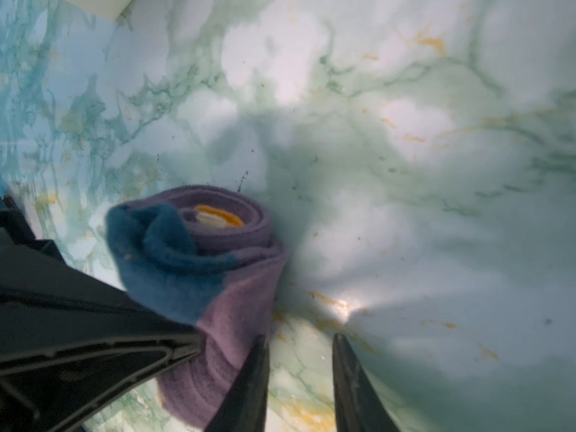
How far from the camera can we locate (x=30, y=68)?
0.28 meters

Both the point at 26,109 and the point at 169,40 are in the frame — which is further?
the point at 26,109

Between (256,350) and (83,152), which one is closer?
(256,350)

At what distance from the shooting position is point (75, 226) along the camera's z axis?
0.833 ft

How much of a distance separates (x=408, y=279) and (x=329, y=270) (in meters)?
0.03

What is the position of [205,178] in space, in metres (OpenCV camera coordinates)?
(-0.045, -0.020, 0.137)

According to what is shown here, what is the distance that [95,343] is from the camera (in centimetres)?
8.6

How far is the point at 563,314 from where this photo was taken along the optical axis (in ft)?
0.20

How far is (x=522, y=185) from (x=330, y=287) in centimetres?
7.0

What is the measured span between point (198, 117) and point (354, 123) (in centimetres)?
9.0

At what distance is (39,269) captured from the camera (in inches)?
3.74

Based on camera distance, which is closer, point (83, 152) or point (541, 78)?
point (541, 78)

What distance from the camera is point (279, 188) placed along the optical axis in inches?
4.32

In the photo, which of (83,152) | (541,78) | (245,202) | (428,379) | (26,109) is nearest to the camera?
(541,78)

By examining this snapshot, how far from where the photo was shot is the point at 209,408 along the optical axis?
9.5 centimetres

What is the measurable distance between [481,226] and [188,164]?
0.462ft

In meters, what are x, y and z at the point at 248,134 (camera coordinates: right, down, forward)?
(-0.018, -0.037, 0.116)

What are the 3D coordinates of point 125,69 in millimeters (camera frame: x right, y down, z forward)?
(-114, -96, 172)

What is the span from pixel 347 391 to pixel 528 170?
0.247ft

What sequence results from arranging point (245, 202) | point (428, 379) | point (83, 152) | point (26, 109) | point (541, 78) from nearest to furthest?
point (541, 78) → point (428, 379) → point (245, 202) → point (83, 152) → point (26, 109)

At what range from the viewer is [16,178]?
360 mm

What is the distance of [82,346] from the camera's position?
8.8 centimetres
